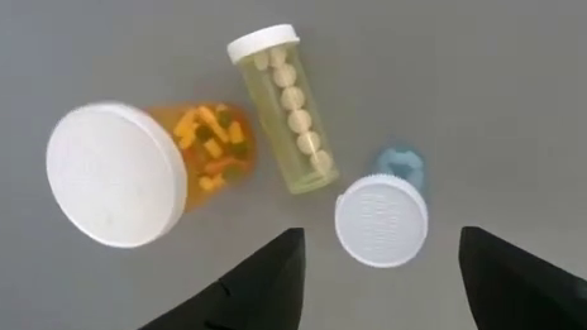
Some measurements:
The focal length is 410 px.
Which would survive longer if the image were gradually cropped from the right: the wide orange bottle at column 128, row 172 or the yellow-green bottle at column 282, row 109?
A) the yellow-green bottle B) the wide orange bottle
=> B)
If horizontal pixel positions are counted from the image's right edge, is the wide orange bottle at column 128, row 172's value larger or smaller than the gripper's?
A) smaller B) larger
=> B)
With a horizontal ruler's zero at the left edge of the photo, which has the larger reading, the white cap at column 381, row 218 or the yellow-green bottle at column 282, row 109?
A) the white cap B) the yellow-green bottle
=> A)
